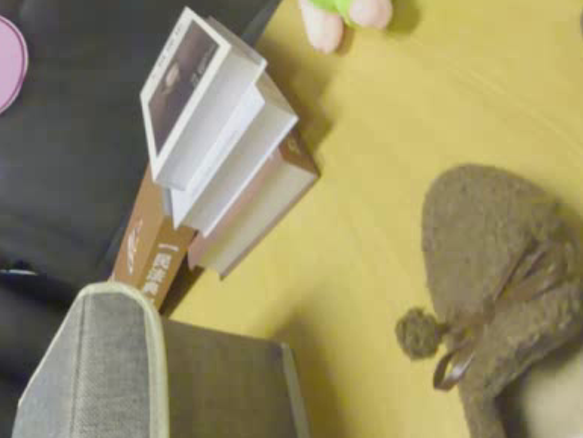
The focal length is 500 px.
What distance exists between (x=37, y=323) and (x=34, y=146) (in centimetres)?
43.2

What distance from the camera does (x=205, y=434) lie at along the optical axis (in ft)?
0.800

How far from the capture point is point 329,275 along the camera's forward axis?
402 mm

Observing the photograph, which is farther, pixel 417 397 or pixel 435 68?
pixel 435 68

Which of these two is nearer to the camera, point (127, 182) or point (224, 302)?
point (224, 302)

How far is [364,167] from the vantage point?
0.413 metres

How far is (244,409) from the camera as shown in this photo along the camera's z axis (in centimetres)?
27.8

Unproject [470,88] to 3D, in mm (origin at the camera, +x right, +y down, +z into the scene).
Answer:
(141, -111, 340)

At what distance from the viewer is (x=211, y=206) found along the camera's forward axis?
0.474 metres

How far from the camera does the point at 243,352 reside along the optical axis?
1.049 feet

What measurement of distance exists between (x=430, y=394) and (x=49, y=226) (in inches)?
37.84

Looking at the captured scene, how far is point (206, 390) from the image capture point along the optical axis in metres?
0.271

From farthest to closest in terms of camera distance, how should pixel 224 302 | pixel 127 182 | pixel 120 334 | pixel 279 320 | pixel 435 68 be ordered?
pixel 127 182
pixel 224 302
pixel 279 320
pixel 435 68
pixel 120 334

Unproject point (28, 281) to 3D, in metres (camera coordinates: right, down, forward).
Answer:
(-0.589, 0.153, 0.996)

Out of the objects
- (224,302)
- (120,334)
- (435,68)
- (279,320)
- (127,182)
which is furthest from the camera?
(127,182)

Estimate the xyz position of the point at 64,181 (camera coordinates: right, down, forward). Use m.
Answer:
(-0.452, -0.099, 0.936)

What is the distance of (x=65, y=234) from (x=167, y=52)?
60.3 cm

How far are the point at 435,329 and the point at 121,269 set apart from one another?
49.1 centimetres

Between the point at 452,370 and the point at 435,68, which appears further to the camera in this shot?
the point at 435,68

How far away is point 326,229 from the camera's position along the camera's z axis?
423 millimetres

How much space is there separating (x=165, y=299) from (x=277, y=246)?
9.07 inches

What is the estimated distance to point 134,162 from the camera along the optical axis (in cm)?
94.3

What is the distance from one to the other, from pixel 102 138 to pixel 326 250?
0.646 m
